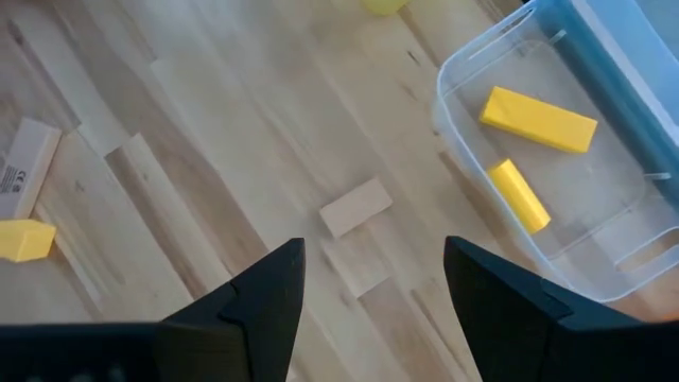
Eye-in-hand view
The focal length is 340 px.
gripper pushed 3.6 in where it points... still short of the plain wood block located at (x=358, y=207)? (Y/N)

Y

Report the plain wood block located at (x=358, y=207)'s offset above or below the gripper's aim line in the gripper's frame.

down by 2.6 in

